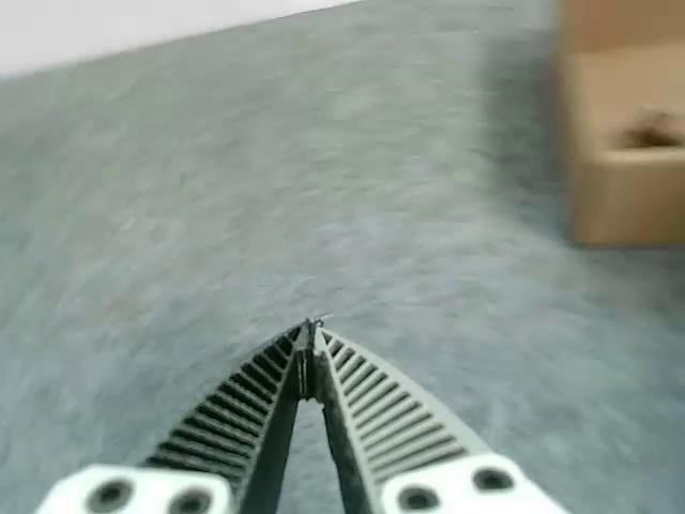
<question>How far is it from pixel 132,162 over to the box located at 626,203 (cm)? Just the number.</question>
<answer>29.8</answer>
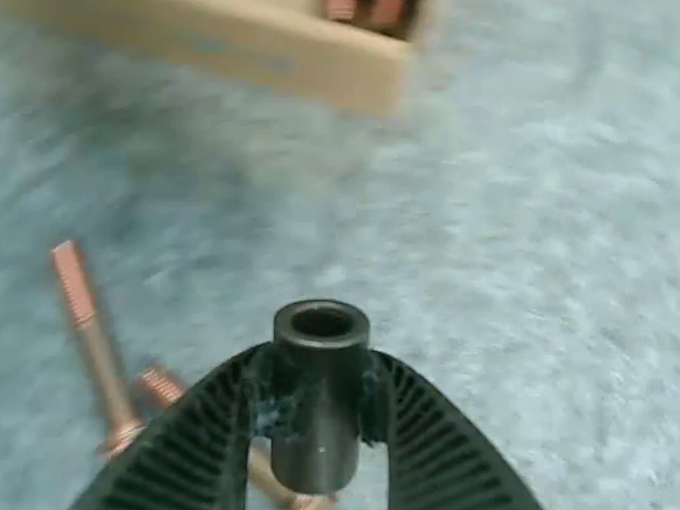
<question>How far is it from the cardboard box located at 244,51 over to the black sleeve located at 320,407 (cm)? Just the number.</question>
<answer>11.1</answer>
